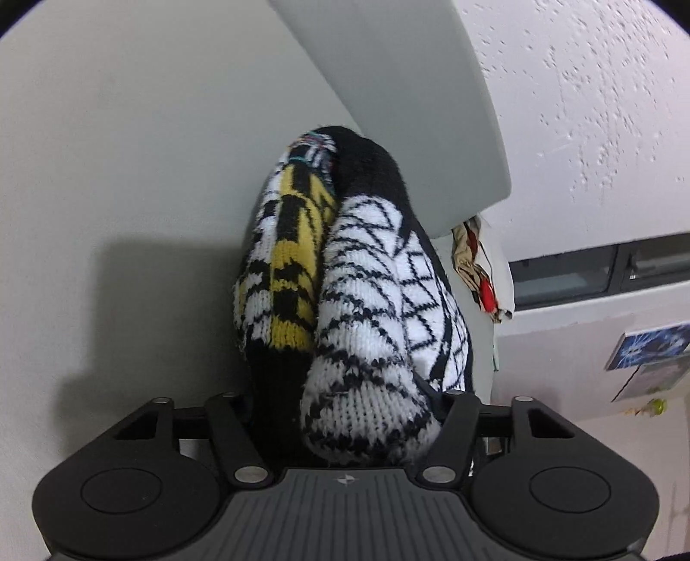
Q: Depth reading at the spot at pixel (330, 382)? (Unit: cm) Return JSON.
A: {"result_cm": 10.0}
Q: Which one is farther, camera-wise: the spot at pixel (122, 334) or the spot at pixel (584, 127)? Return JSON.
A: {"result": "spot at pixel (584, 127)"}
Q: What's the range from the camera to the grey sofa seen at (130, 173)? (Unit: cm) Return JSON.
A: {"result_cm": 13.0}
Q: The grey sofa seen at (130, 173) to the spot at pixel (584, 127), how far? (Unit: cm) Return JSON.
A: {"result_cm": 86.5}
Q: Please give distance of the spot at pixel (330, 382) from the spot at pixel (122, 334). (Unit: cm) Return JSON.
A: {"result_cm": 9.7}
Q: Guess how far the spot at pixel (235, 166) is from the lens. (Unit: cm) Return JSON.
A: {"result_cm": 20.6}
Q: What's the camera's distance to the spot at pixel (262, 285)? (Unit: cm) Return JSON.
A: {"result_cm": 13.0}
